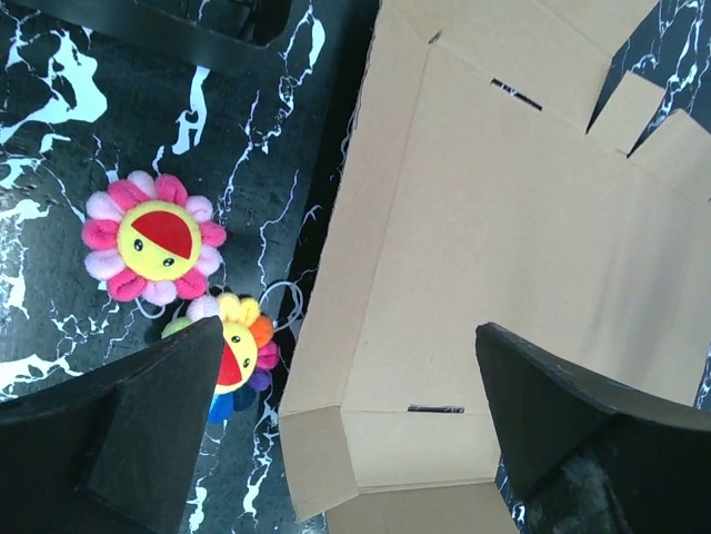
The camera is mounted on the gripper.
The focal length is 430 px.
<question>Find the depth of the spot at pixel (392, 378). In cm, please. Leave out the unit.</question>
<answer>31.9</answer>
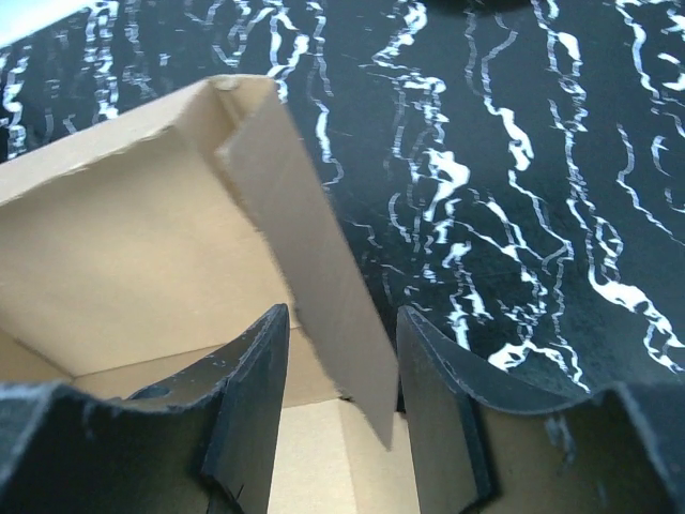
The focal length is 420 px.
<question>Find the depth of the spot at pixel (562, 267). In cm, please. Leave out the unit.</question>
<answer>27.1</answer>
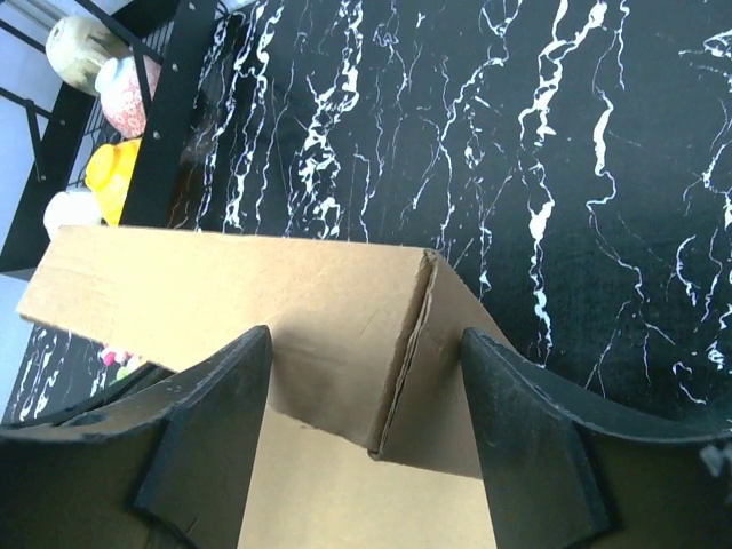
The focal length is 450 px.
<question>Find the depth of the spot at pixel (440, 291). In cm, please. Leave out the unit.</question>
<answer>13.9</answer>
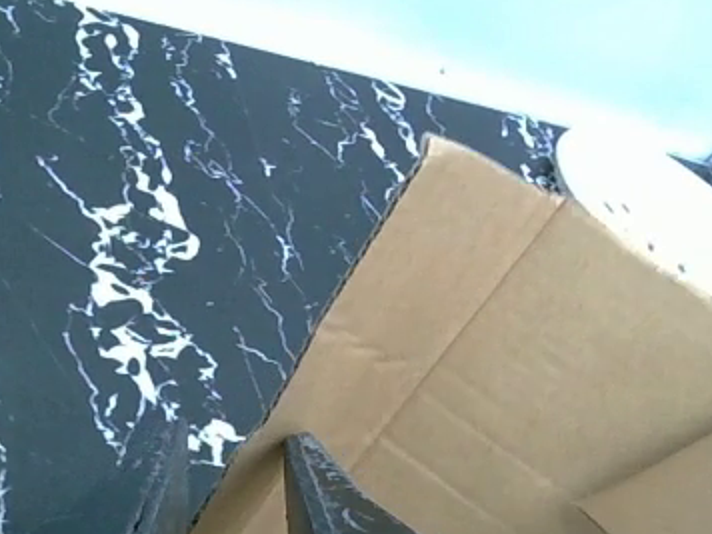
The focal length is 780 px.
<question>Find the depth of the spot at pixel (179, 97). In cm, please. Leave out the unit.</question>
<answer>46.6</answer>
